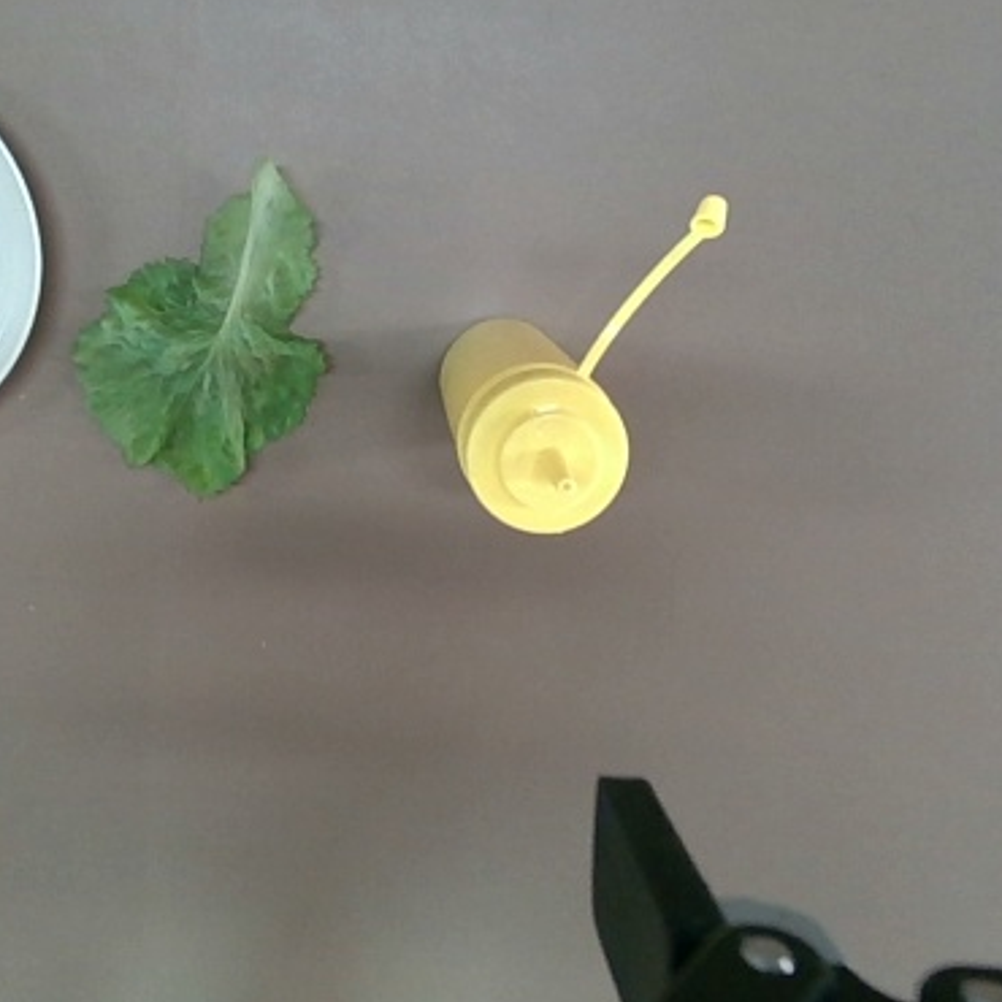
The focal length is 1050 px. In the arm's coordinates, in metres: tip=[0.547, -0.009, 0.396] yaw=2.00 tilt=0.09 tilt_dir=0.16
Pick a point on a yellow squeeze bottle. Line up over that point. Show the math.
Yellow squeeze bottle: pixel (542, 445)
Where the gripper would land: (355, 384)
Error right in the image ≈ 0.073 m
Error up in the image ≈ 0.005 m (measured parallel to the ground, though from here the point appears below the landing spot)
Image right, in the arm's axes = (cos(yaw), sin(yaw)) = (cos(2.00), sin(2.00)) = (-0.416, 0.909)
Image up, in the arm's axes = (-sin(yaw), cos(yaw)) = (-0.909, -0.416)
Move = error right × image right + error up × image up = 0.073 × (-0.416, 0.909) + 0.005 × (-0.909, -0.416) = (-0.035, 0.064) m
Goal = tip + move = (0.547, -0.009) + (-0.035, 0.064) = (0.512, 0.055) m
Distance to move = √((-0.035)² + 0.064²) = 0.073 m
Lined up already (within 0.02 m)? 0.073 ≥ 0.02, so no
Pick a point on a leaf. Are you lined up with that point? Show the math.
Leaf: pixel (193, 369)
Where the gripper would land: (355, 384)
Error right in the image ≈ -0.082 m
Error up in the image ≈ 0.012 m
Image right, in the arm's axes = (cos(yaw), sin(yaw)) = (cos(2.00), sin(2.00)) = (-0.416, 0.909)
Image up, in the arm's axes = (-sin(yaw), cos(yaw)) = (-0.909, -0.416)
Move = error right × image right + error up × image up = -0.082 × (-0.416, 0.909) + 0.012 × (-0.909, -0.416) = (0.023, -0.080) m
Goal = tip + move = (0.547, -0.009) + (0.023, -0.080) = (0.570, -0.089) m
Distance to move = √(0.023² + (-0.080)²) = 0.083 m
Lined up (within 0.02 m)? 0.083 ≥ 0.02, so no
